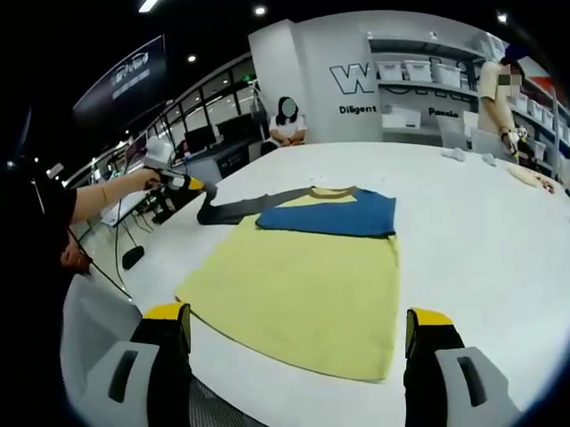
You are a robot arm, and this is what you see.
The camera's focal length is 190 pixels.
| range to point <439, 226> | 0.297 m |
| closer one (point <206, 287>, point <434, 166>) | point <206, 287> |
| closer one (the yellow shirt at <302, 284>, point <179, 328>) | point <179, 328> |
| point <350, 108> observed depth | 2.191 m |
